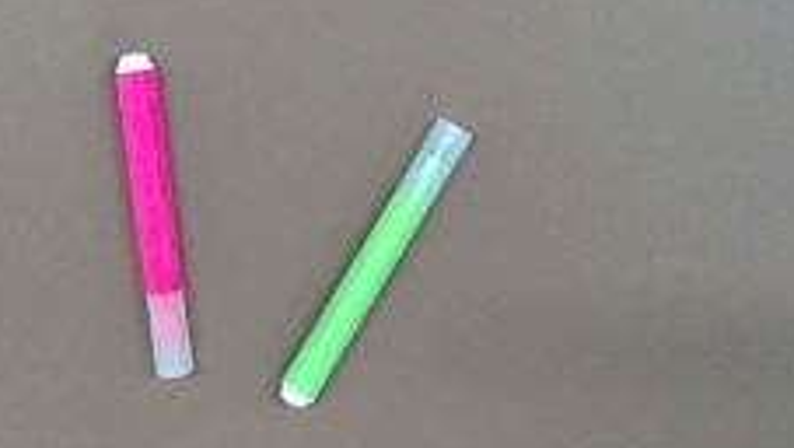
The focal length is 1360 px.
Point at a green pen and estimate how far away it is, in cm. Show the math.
Location: (421, 187)
Edge pixels: (290, 405), (457, 126)
Apparent size = sqrt((457 - 290)^2 + (405 - 126)^2) = 325 px
Physical size ≈ 13.3 cm
Depth = focal length * physical size / apparent size = 1360 * 13.3 / 325 = 55.7 cm
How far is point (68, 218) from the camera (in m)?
0.558
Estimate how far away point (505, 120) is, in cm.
55.1
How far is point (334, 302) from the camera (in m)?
0.558
